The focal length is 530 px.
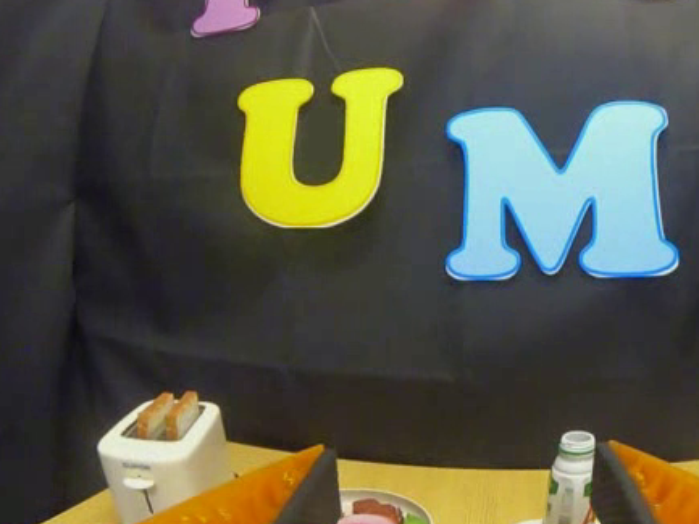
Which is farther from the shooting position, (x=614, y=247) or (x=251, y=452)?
(x=251, y=452)

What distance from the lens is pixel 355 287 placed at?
2.694ft

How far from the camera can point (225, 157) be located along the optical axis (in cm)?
88.9

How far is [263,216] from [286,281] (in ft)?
0.413

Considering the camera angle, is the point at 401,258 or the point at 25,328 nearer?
the point at 401,258

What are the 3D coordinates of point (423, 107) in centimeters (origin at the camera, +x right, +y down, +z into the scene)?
(10.5, -27.0, 76.7)

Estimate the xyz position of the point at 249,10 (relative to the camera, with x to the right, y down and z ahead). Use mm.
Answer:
(-212, -523, 871)

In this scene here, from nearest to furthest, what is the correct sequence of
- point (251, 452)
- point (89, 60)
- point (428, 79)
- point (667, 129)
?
point (667, 129)
point (428, 79)
point (251, 452)
point (89, 60)

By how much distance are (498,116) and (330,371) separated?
0.527 m

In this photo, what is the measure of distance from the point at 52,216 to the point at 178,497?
733 millimetres

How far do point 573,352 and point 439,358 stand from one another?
0.203m

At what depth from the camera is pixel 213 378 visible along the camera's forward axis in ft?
3.045

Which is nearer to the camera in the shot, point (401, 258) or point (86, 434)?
point (401, 258)

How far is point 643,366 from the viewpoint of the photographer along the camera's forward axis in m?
0.683

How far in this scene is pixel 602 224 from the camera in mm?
687

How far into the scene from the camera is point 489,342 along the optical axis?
757 millimetres

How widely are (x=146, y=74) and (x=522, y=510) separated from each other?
108.6 cm

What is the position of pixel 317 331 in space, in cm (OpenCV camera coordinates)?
(-5.5, 12.7, 84.9)

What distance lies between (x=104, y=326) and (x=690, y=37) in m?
1.228

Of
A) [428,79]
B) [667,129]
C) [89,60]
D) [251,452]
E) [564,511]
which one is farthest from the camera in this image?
[89,60]

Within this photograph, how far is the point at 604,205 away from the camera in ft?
2.246

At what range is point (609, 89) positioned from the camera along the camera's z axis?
2.197 ft

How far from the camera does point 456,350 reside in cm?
77.5
